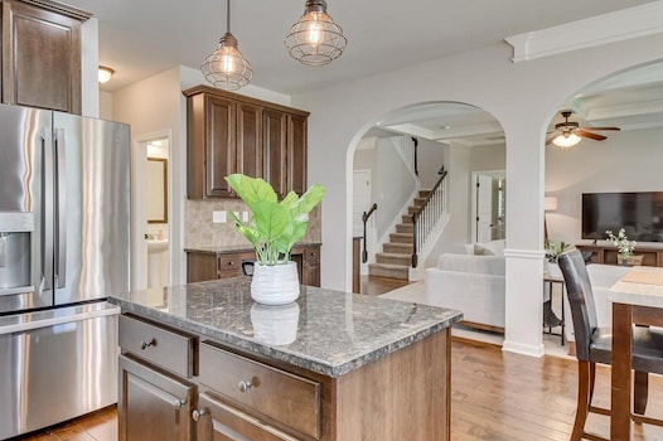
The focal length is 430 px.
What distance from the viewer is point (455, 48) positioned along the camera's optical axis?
157 inches

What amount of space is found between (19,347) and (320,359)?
2202 millimetres

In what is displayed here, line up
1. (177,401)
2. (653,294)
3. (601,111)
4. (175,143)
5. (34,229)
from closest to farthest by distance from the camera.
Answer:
1. (177,401)
2. (653,294)
3. (34,229)
4. (175,143)
5. (601,111)

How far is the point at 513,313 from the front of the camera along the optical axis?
156 inches

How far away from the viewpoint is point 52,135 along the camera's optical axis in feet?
8.07

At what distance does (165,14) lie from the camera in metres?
3.23

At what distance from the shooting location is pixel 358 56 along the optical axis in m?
4.17

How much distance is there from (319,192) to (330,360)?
0.70 metres

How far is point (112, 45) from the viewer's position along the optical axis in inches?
152

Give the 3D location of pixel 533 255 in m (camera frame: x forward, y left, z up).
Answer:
(3.82, -1.78, -0.30)

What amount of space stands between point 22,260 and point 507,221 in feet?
12.2

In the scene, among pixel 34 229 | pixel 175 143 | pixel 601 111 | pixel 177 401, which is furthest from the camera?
pixel 601 111

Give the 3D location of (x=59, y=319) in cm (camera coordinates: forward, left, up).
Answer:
(251, 160, -58)

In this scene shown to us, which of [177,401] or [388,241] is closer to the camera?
[177,401]

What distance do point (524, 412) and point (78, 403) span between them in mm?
2792

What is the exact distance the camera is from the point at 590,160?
7.90 m

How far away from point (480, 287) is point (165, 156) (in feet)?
14.7

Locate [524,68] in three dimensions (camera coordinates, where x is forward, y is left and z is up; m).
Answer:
(3.81, -1.72, 1.35)

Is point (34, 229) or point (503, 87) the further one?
point (503, 87)

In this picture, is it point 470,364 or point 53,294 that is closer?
point 53,294

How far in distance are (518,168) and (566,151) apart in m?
5.08

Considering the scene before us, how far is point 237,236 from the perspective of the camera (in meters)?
4.97

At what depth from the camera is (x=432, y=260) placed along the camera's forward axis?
8886 mm
